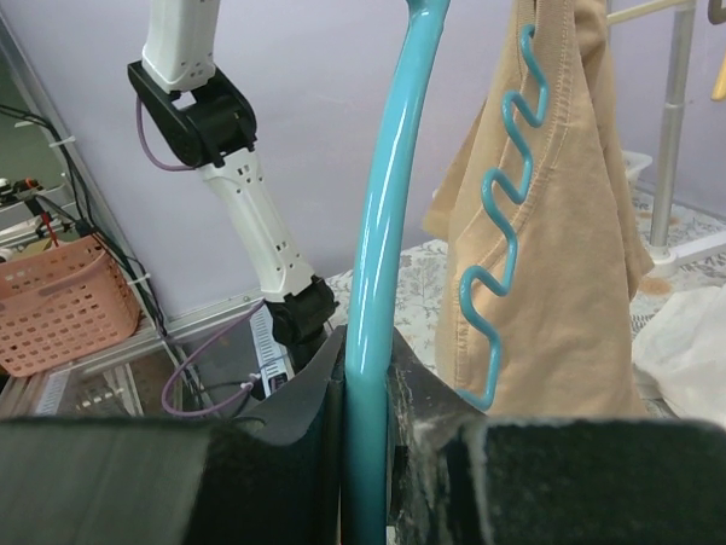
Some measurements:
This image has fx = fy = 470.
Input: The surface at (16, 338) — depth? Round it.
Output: Approximately 83 centimetres
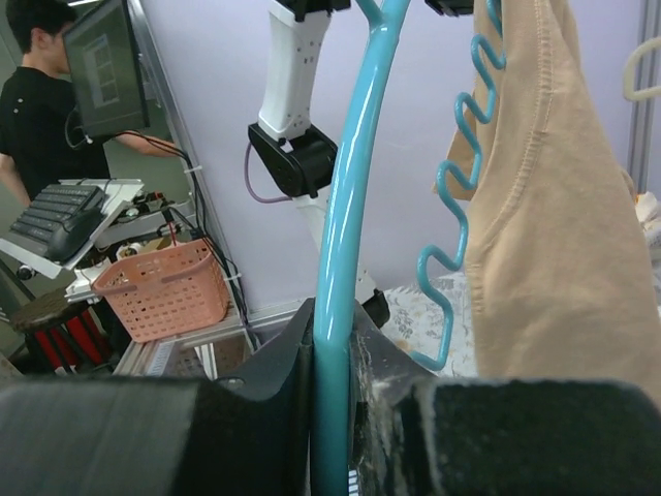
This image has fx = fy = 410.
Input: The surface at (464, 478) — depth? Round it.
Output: Approximately 3 centimetres
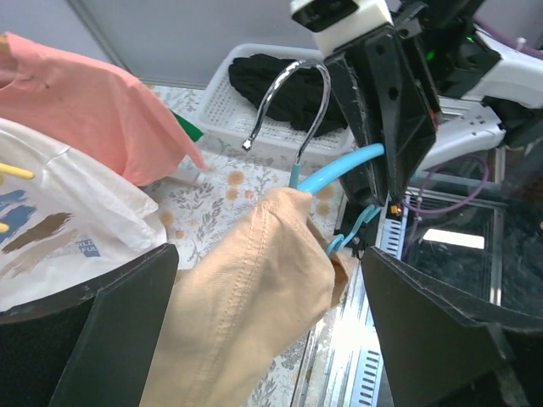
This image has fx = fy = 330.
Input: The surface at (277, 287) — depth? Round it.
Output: Approximately 18 centimetres
